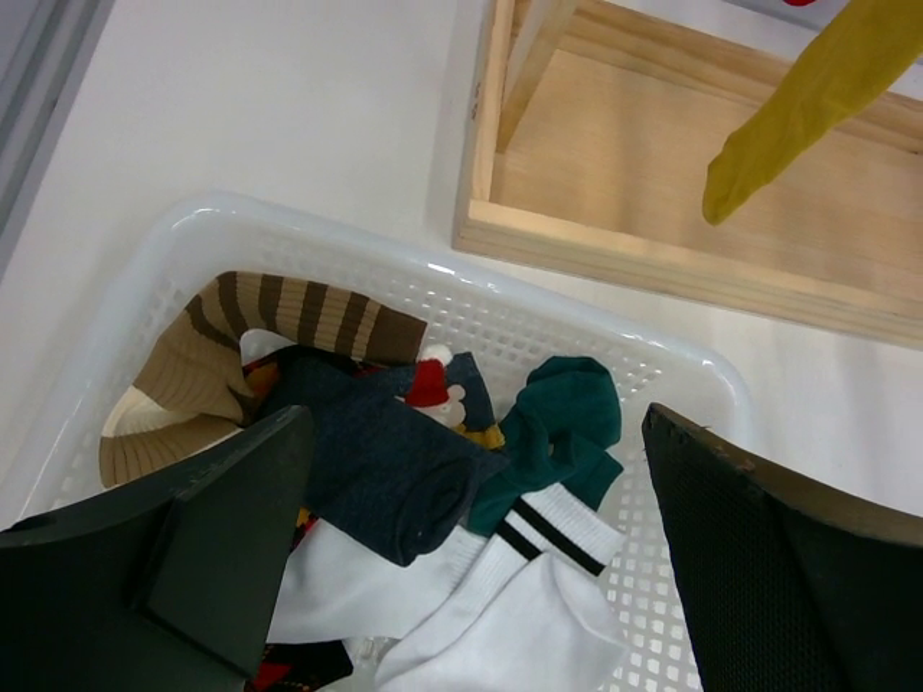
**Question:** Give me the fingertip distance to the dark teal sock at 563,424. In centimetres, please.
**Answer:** The fingertips are 22.2 centimetres from the dark teal sock at 563,424.

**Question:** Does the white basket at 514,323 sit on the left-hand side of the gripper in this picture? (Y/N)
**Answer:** N

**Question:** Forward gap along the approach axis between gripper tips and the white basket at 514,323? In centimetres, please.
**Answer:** 14.3 centimetres from the fingertips.

